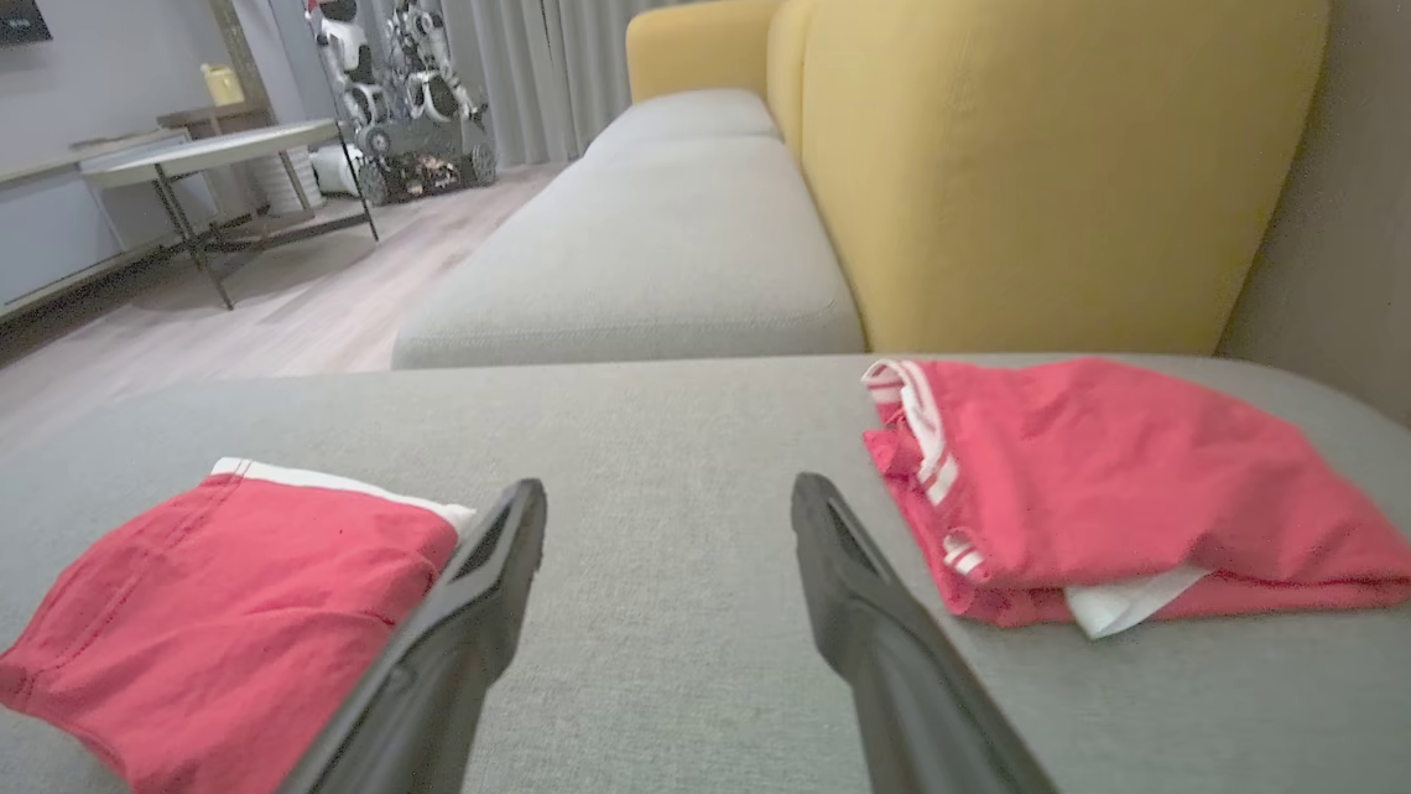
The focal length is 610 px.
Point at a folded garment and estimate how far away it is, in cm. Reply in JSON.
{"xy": [225, 607], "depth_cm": 25.6}
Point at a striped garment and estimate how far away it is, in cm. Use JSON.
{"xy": [1107, 484], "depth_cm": 28.0}
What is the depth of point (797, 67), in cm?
145.0
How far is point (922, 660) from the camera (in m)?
0.073
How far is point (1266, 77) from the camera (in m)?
0.430
